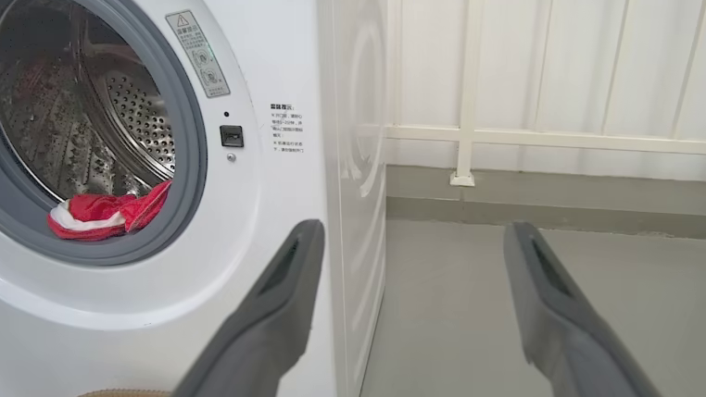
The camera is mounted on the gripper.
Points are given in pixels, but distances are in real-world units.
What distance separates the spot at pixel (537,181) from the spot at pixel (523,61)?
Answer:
About 35.3 cm
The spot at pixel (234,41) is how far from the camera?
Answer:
About 40.2 cm
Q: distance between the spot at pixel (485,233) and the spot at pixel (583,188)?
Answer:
About 34.1 cm
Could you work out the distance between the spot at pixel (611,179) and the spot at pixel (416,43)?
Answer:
About 70.3 cm
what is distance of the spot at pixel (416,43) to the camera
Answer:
About 116.9 cm
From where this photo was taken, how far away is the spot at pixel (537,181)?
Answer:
About 127.6 cm
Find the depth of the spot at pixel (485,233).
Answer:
About 114.3 cm
